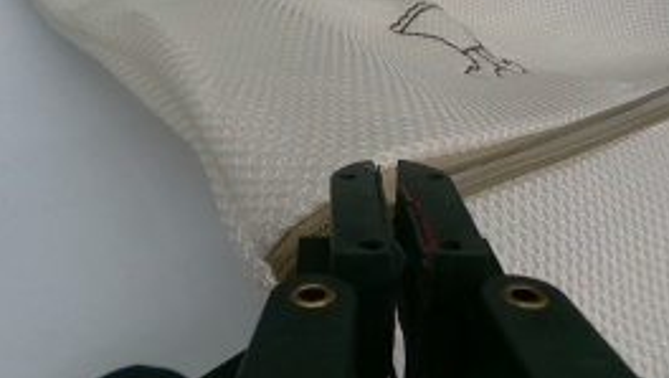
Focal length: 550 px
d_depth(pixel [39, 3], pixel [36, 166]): 6 centimeters.
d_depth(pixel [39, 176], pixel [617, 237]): 3 centimeters.
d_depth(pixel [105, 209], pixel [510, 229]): 4 centimeters.
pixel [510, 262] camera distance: 19 centimeters.
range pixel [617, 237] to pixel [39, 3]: 31 centimeters.
